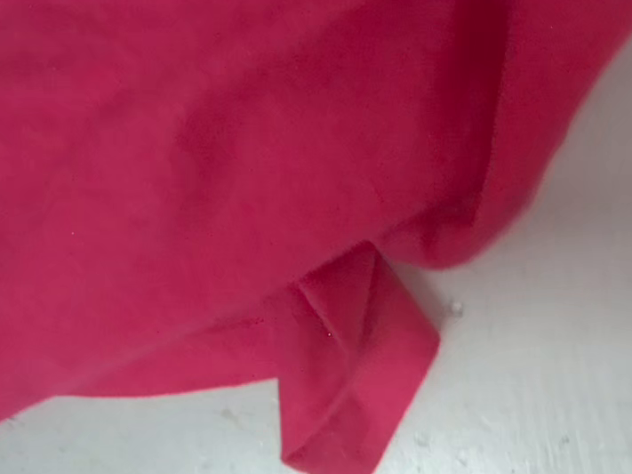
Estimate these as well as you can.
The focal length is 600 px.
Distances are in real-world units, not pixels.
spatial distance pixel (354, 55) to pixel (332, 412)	9 cm
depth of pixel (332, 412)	17 cm
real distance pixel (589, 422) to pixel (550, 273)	4 cm
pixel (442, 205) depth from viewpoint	15 cm
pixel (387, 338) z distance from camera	16 cm
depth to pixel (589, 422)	15 cm
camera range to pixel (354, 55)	15 cm
